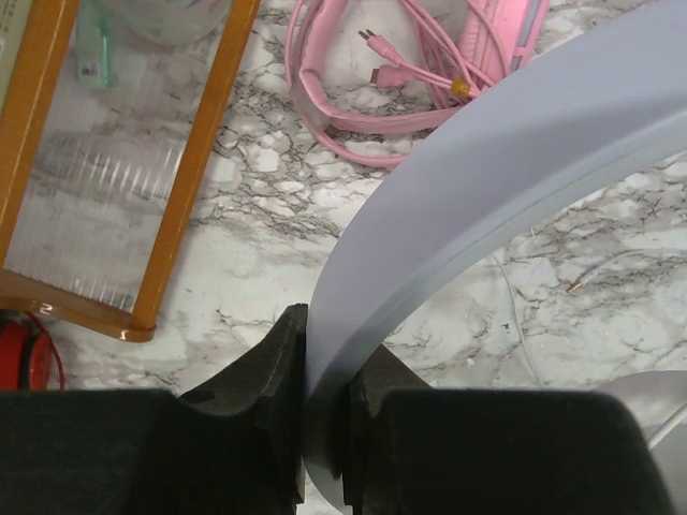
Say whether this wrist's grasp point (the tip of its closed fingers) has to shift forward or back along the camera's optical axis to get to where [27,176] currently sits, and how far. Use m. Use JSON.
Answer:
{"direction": "forward", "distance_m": 0.085}

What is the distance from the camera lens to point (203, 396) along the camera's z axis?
2.79 inches

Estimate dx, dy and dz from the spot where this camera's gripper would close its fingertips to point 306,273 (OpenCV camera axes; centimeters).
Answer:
(-3.1, -0.9, 23.8)

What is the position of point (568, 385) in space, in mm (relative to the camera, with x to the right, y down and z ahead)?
(207, 115, 390)

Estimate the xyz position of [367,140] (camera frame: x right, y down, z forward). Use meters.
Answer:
(0.018, -0.110, 0.377)

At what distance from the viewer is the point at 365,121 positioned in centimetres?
32.5

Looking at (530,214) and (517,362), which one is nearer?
(530,214)

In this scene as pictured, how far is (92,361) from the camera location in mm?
398

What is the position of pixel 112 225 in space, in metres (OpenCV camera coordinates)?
(-0.217, -0.034, 0.386)

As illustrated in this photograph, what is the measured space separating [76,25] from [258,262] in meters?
0.250

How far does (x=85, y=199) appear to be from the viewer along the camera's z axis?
385mm

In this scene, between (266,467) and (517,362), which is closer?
(266,467)

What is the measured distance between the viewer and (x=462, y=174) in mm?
65

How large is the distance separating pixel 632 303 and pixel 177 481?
0.443 meters

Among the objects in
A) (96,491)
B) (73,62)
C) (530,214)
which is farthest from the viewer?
(73,62)

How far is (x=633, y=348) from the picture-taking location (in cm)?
38.6

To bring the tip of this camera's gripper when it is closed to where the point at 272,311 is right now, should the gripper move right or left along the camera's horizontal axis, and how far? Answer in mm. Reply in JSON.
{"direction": "left", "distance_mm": 63}

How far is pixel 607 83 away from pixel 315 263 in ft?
1.108

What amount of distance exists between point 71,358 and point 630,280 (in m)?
0.530

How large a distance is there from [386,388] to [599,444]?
4.8 centimetres

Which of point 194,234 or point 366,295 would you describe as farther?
point 194,234

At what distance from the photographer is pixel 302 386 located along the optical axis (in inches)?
3.99

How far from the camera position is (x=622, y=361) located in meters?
0.387

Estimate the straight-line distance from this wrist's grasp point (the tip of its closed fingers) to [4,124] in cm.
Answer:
21.4

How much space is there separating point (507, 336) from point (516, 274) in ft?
0.191

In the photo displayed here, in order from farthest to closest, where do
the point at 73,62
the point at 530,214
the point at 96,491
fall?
1. the point at 73,62
2. the point at 530,214
3. the point at 96,491

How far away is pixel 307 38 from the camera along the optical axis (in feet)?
1.081
